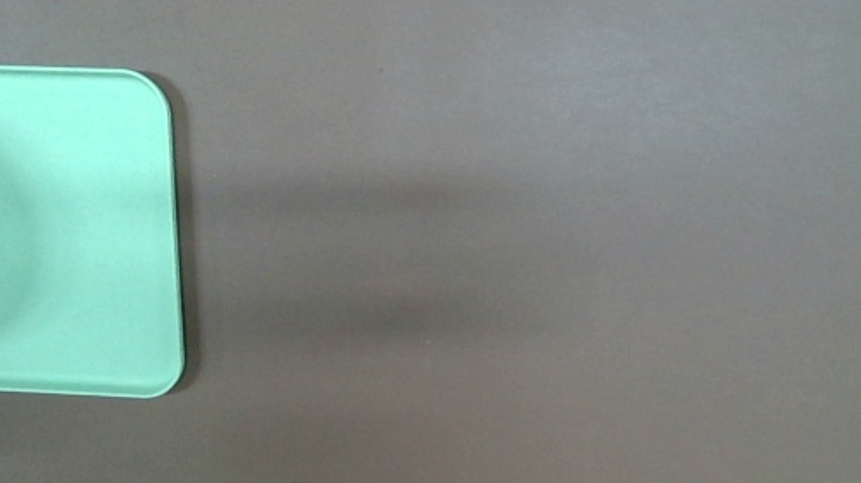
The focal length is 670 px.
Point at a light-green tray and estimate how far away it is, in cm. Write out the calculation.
Location: (56, 256)
Edge pixels: (56, 69), (56, 392)
Size in pixels = 392 − 69 = 323 px
Real size ≈ 26.7 cm
Depth = focal length × real size ÷ size in pixels = 670 × 26.7 ÷ 323 = 55.4 cm
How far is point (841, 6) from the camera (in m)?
0.475
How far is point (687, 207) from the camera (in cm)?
50.9
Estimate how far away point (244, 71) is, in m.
0.507
